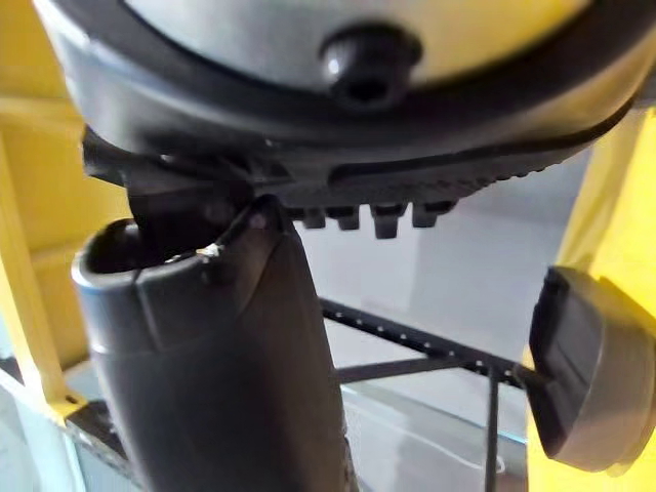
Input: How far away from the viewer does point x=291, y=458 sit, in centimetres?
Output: Estimated at 6.5 centimetres.
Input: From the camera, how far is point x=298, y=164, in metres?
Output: Its depth is about 0.070 metres.
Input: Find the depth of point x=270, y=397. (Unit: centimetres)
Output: Maybe 6.1 centimetres.
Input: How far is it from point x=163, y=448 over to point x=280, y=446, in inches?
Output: Straight line: 0.8 inches.
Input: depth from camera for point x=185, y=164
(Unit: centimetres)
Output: I'd estimate 6.6 centimetres.
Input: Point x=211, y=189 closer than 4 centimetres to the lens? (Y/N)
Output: N
